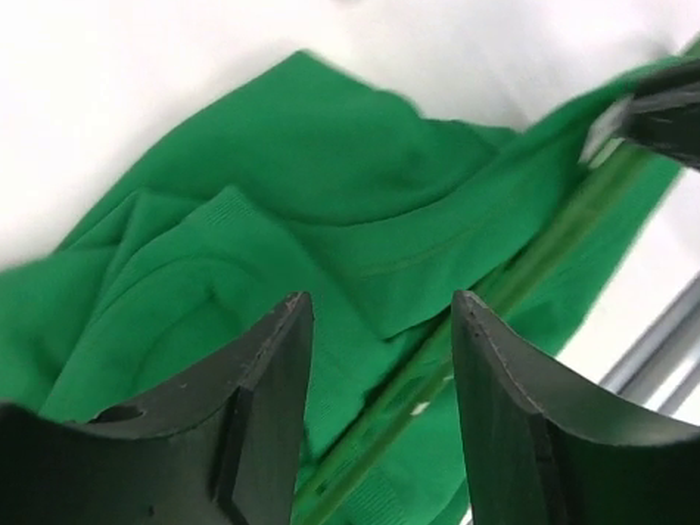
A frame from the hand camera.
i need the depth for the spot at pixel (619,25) Looks like 0.339 m.
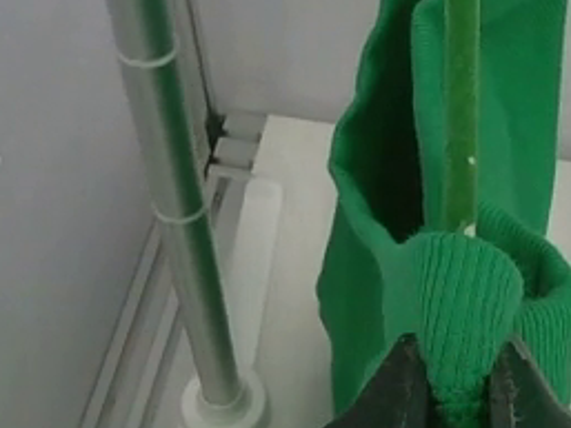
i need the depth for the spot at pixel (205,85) Looks like 0.755 m.
